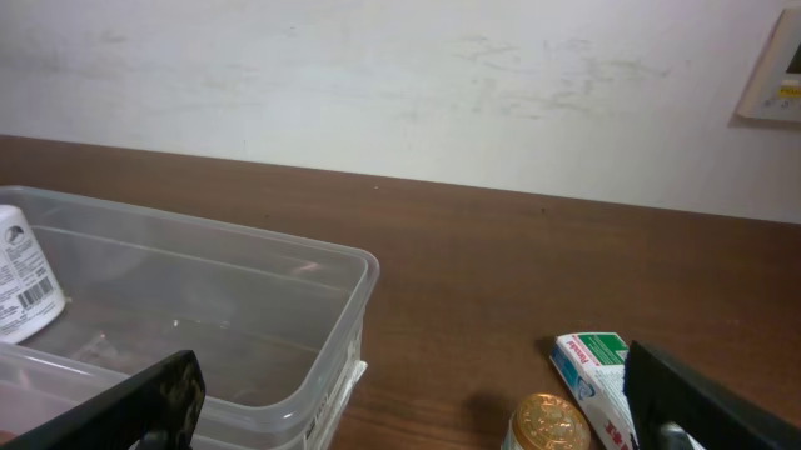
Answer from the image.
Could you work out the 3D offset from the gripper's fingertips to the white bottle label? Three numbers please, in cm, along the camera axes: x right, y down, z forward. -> (-28.4, 2.4, 21.8)
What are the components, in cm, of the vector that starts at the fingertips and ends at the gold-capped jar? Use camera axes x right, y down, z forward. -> (8.3, 7.6, 12.5)
